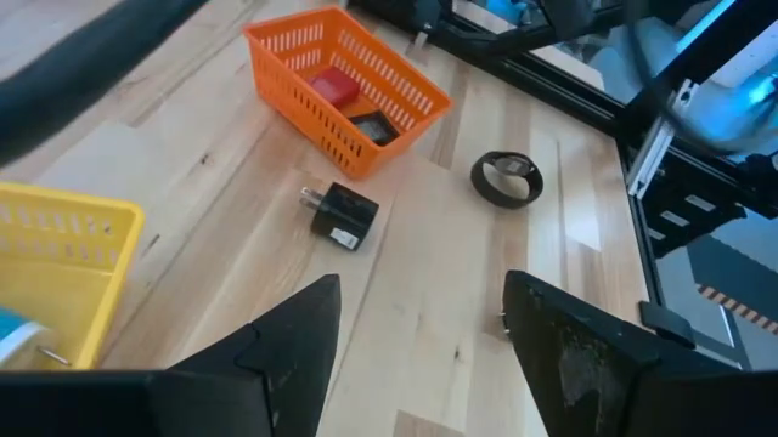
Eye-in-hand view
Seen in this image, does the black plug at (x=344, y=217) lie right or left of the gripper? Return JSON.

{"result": "left"}

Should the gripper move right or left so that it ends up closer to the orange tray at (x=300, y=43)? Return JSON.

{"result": "left"}

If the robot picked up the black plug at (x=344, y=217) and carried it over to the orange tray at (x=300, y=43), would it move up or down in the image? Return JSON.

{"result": "up"}

